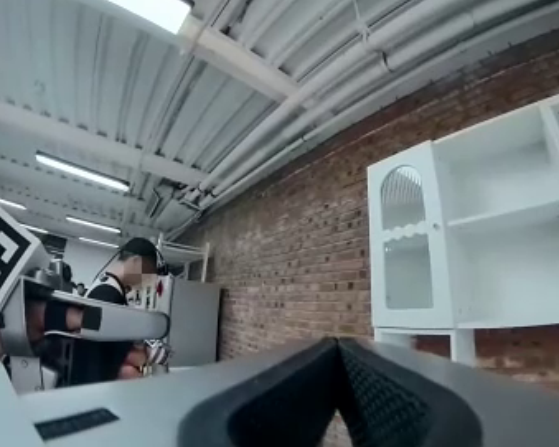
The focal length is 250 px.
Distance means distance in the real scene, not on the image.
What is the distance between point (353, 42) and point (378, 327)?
1.583m

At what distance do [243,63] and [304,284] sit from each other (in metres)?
1.490

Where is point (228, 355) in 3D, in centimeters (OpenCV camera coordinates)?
(-53.0, 125.5, 229.5)

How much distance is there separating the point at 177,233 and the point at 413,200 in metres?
4.828

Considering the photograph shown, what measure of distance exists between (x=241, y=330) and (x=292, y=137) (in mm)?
1690

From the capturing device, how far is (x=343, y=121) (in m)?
1.615

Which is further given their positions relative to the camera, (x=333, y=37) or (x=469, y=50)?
(x=333, y=37)

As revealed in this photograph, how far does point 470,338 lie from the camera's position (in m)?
0.631

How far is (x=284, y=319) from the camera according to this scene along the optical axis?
172.3 cm

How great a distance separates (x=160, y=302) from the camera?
2423 millimetres

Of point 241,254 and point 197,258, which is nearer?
point 241,254

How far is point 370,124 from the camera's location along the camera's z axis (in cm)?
145.7

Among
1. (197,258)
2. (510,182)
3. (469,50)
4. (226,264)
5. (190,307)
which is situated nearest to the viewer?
(510,182)

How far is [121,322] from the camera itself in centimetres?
20.7

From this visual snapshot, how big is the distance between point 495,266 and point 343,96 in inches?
47.18

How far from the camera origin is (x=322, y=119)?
1658mm

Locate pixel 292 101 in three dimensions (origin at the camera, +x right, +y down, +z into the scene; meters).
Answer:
(0.058, -0.751, 1.456)

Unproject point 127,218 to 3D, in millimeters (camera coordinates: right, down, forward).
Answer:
(-3358, -100, 5358)

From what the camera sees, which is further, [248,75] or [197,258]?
[197,258]

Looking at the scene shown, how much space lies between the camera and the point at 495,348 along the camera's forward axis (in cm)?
63.6

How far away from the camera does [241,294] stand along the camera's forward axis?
91.28 inches

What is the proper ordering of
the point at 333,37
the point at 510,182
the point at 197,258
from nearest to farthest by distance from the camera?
the point at 510,182 → the point at 333,37 → the point at 197,258

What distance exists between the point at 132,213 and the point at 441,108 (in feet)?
18.689
